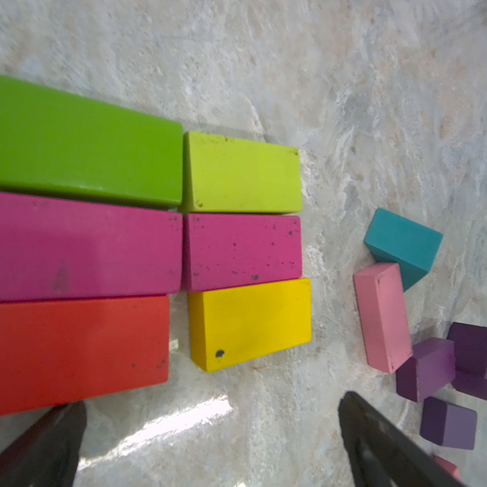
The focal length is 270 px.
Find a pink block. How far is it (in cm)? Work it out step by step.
Position in the image: (58, 249)
Opposite edges: (78, 297), (81, 202)
Size in pixels = √((81 - 78)² + (297 - 202)²) = 95 px
Physical size ≈ 2.8 cm
Depth = focal length · physical size / size in pixels = 270 · 2.8 / 95 = 8.0 cm
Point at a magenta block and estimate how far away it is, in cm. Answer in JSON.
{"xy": [239, 249], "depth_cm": 11.5}
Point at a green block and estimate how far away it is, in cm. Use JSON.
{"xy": [63, 144], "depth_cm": 8.5}
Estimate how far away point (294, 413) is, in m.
0.15
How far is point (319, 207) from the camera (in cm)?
16.3
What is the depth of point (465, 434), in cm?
21.9
